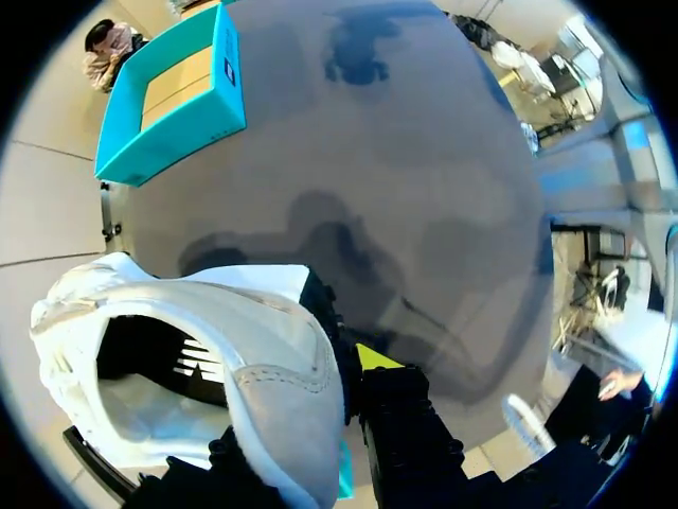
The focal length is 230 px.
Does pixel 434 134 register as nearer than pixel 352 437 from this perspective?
Yes

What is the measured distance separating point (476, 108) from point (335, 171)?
36.9 cm

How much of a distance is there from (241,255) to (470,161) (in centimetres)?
46.8

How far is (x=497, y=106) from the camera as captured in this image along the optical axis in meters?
0.34

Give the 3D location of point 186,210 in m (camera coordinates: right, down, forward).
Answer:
(-0.287, -0.094, 0.351)

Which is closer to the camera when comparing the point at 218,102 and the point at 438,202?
the point at 218,102

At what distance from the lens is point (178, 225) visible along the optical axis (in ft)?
1.16

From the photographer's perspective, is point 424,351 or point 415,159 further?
point 424,351

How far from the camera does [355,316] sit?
0.37m

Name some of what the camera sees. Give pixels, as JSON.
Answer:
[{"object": "held white sneaker", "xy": [255, 361]}]

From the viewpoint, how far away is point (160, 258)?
35.7 cm

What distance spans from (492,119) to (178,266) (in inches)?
29.43

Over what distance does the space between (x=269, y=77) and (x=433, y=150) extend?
1.184 ft

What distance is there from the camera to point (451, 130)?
13.76 inches

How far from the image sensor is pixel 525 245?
372 millimetres

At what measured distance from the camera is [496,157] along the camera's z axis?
0.35 metres

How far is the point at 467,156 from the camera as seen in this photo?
0.35 m

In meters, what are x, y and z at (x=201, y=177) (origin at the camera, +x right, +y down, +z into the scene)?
(-0.255, -0.155, 0.347)
